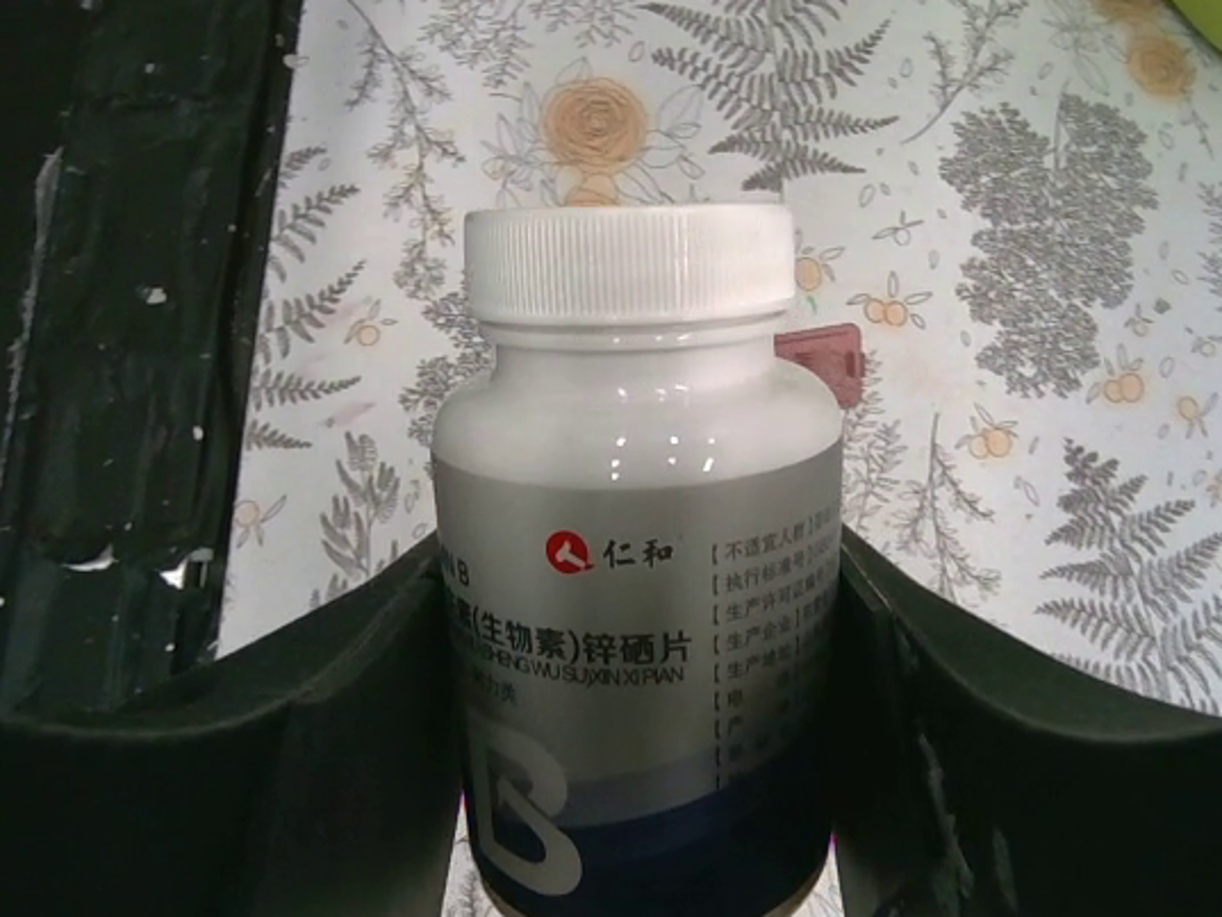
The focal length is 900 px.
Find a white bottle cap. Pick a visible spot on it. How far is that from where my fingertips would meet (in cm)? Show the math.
Where the fingertips would meet: at (647, 532), depth ≈ 14.9 cm
White bottle cap: at (708, 260), depth ≈ 9.2 cm
Forward = object depth - fingertip depth = 9.2 - 14.9 = -5.7 cm
Right of the fingertips ≈ 0.7 cm
Down from the fingertips ≈ -3.5 cm
Total distance = sqrt(forward^2 + right^2 + down^2) = sqrt((-5.7)^2 + 0.7^2 + (-3.5)^2) = 6.7 cm
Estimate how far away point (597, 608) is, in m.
0.092
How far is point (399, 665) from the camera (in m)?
0.095
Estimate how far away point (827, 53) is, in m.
0.356
